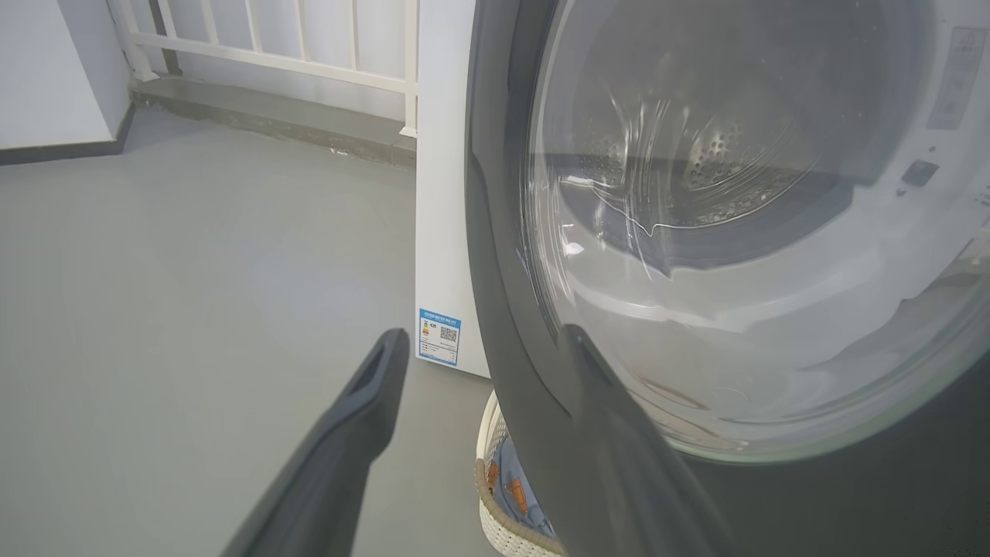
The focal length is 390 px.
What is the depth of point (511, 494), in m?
0.452
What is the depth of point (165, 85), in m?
1.203
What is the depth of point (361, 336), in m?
0.657
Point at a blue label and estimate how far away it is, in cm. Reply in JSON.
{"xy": [438, 336], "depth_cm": 58.8}
